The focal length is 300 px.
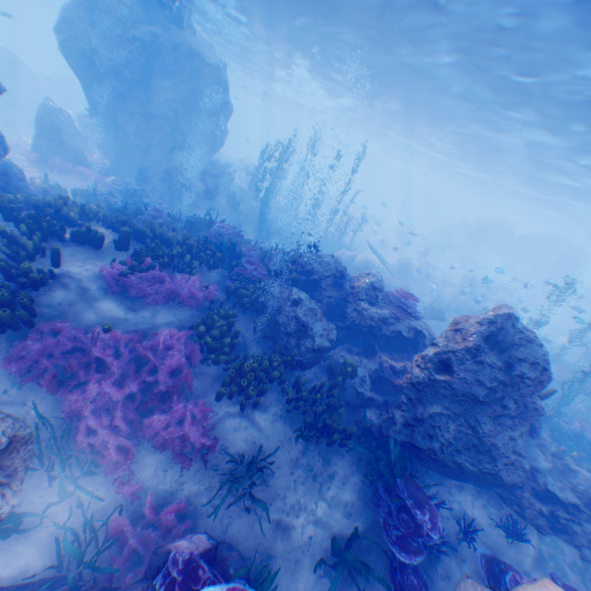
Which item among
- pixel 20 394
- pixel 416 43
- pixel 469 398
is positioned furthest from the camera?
pixel 416 43

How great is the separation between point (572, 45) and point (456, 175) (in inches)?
1495

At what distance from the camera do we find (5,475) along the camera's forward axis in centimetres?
328

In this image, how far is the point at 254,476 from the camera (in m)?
6.26

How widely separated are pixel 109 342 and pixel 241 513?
445 cm

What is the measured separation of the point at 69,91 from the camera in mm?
38281

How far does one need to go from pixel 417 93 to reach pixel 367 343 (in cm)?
1955

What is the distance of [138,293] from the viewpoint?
7758 mm

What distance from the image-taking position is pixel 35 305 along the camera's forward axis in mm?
6211

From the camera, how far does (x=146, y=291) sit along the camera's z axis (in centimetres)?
771

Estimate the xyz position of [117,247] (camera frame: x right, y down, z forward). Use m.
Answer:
(-5.16, -1.41, 8.57)

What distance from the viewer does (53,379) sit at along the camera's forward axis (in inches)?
219

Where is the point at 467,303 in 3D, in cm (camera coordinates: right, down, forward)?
(1556, 71, 2670)

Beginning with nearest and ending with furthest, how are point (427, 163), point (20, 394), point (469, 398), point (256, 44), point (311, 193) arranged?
point (20, 394) → point (469, 398) → point (256, 44) → point (427, 163) → point (311, 193)

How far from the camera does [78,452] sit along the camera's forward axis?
5.37 m

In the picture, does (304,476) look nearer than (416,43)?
Yes

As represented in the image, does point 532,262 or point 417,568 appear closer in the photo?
point 417,568

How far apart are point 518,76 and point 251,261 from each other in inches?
587

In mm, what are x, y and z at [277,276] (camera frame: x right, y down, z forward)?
(-622, -654, 10203)

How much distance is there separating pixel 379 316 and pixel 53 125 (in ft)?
71.2

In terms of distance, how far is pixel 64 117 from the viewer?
58.6 feet

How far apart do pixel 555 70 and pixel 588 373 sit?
12.1 m

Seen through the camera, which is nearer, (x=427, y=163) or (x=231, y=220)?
(x=231, y=220)
